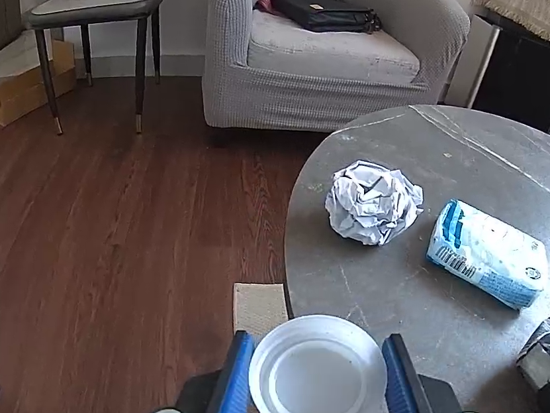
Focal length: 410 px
If the camera fired its flash, would the crumpled white paper ball at x=374, y=203 catch more of that light than the grey armchair at x=327, y=34?
[A] yes
[B] no

[A] yes

Under the convention that brightness falls off with distance from the lens in a depth image, which object shows up more brightly, the crumpled white paper ball at x=374, y=203 or the white plastic lid at x=318, y=388?
[A] the white plastic lid
[B] the crumpled white paper ball

[A] the white plastic lid

Suppose the white-and-blue tissue pack at x=490, y=252 and the grey armchair at x=327, y=34 were aligned directly in front of the lens, one behind the other. Which would be hidden, the grey armchair at x=327, y=34 or the white-and-blue tissue pack at x=490, y=252?
[A] the grey armchair
[B] the white-and-blue tissue pack

[A] the grey armchair

In the OpenGL convention, where the camera looks down the negative z axis, which object has the more negative z value, the white-and-blue tissue pack at x=490, y=252 or the white plastic lid at x=318, y=388?
[A] the white plastic lid
[B] the white-and-blue tissue pack

[B] the white-and-blue tissue pack

